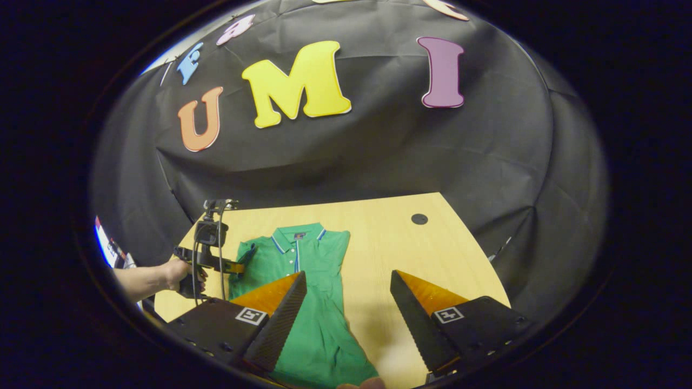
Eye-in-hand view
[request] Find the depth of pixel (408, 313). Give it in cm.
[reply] Maybe 8.9 cm.
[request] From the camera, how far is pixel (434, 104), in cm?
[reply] Pixel (434, 104) sits about 39.3 cm away.
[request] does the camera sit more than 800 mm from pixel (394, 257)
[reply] No
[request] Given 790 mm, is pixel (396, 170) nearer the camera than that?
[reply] Yes
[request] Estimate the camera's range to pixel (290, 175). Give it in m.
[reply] It's 0.613 m away.
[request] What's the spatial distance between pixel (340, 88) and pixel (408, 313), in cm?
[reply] 55.6 cm or so.
